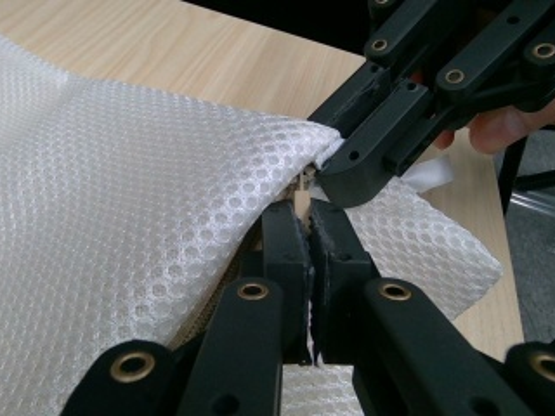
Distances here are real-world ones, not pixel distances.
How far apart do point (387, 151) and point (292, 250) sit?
0.198ft

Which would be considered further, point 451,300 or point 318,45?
point 318,45

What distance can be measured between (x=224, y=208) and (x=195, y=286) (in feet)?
0.084

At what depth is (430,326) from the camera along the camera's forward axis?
0.062 meters

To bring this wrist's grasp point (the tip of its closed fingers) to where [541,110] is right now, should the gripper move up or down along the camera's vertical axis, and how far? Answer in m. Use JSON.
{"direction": "up", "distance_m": 0.042}

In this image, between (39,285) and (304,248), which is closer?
(304,248)

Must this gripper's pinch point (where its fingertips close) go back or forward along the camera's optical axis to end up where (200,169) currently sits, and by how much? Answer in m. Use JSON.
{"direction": "forward", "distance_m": 0.021}

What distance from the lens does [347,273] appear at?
0.246 ft

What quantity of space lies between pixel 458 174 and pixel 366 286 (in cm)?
21.0

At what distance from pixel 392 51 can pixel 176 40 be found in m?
0.208

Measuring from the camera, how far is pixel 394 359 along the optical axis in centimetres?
5.9

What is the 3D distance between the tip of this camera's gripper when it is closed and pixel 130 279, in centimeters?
5.6

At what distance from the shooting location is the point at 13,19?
10.30 inches

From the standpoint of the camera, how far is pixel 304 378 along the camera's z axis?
0.473ft

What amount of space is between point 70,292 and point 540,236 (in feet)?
4.308

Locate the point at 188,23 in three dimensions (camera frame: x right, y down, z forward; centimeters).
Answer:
(-7.3, -15.2, 30.4)

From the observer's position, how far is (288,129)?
0.129 metres

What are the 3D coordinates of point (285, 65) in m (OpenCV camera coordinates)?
(0.006, -0.112, 0.294)

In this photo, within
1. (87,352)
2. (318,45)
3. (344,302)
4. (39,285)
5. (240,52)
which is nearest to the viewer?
(344,302)

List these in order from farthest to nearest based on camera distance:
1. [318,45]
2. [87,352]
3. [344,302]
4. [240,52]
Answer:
[318,45] > [240,52] > [87,352] > [344,302]

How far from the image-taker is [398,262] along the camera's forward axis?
127 millimetres

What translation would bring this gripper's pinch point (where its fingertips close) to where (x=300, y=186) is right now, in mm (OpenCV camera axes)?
(0, -13, 5)

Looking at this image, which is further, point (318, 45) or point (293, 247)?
point (318, 45)

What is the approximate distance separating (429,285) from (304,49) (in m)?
0.249

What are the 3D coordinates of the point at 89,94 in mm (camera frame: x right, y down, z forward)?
(-98, -59, 190)

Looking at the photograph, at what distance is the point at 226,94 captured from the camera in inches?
10.19

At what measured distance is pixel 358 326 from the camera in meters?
0.075
